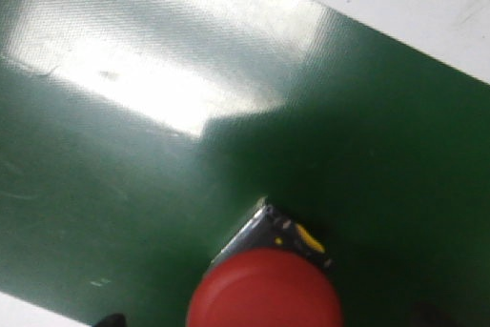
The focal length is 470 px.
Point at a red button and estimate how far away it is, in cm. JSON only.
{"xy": [264, 316], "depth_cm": 11.4}
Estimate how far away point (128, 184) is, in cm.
17.8
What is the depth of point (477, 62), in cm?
24.4
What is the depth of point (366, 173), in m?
0.178
